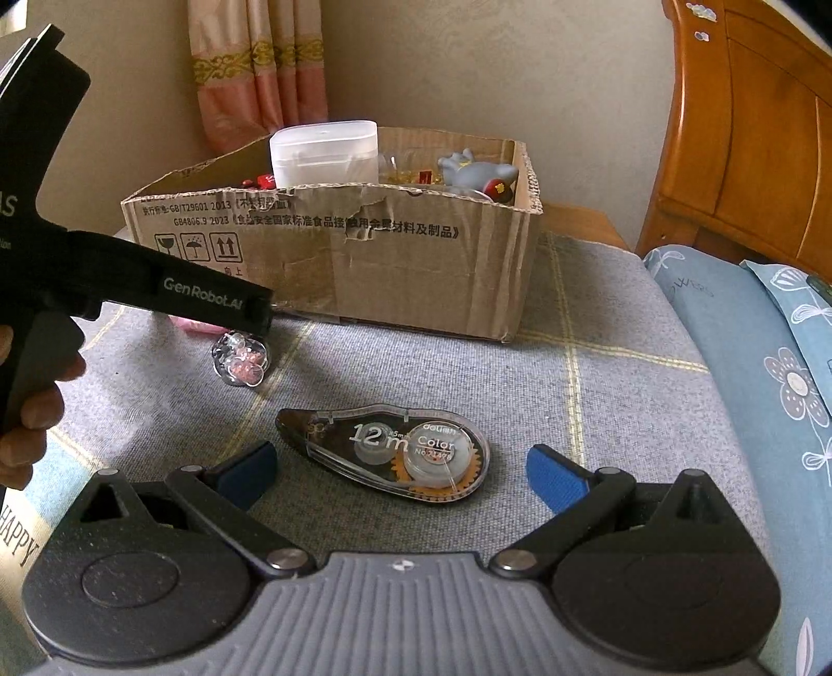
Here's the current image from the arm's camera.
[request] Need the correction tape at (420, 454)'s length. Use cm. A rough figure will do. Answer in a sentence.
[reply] End to end, the correction tape at (420, 454) spans about 8 centimetres.
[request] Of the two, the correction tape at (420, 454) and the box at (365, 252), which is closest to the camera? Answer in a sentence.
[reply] From the camera's viewpoint, the closer of the correction tape at (420, 454) and the box at (365, 252) is the correction tape.
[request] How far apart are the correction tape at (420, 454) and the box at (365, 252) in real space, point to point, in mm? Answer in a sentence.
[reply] The real-world distance between the correction tape at (420, 454) and the box at (365, 252) is approximately 99 millimetres.
